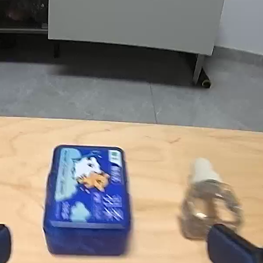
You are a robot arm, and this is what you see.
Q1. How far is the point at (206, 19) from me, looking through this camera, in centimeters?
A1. About 107.2 cm.

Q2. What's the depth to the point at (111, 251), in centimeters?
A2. About 21.7 cm.

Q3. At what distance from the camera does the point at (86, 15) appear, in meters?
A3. About 1.055 m.

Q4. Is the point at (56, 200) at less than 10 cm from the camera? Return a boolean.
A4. False

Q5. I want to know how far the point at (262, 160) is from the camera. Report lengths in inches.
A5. About 13.3 in.

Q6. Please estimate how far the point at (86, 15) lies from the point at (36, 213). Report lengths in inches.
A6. About 36.9 in.

